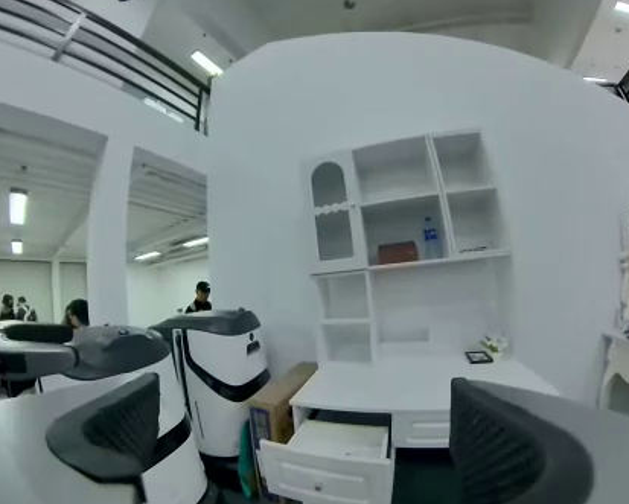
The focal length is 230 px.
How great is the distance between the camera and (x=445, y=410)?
67.3 cm

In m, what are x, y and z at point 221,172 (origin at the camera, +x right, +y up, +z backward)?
(-0.950, 0.832, -2.205)

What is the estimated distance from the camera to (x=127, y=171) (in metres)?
1.481

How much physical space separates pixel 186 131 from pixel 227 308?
6.265ft

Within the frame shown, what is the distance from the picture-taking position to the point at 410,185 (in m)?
1.435

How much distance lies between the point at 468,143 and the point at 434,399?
1.380m

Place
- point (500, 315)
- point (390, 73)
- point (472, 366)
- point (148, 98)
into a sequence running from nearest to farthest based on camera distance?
point (472, 366)
point (500, 315)
point (390, 73)
point (148, 98)

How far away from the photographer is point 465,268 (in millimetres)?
1276

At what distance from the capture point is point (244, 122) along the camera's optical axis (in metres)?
2.150

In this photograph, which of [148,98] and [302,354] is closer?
[302,354]

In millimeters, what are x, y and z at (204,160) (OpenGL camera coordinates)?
(-1209, 1040, -2316)

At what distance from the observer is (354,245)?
1233 millimetres

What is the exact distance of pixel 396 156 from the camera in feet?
4.559

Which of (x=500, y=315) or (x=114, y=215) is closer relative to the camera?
(x=500, y=315)

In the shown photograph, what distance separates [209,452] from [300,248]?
1.572 meters

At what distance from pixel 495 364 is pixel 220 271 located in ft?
7.177

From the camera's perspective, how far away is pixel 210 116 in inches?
94.88

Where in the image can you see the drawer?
[340, 460]
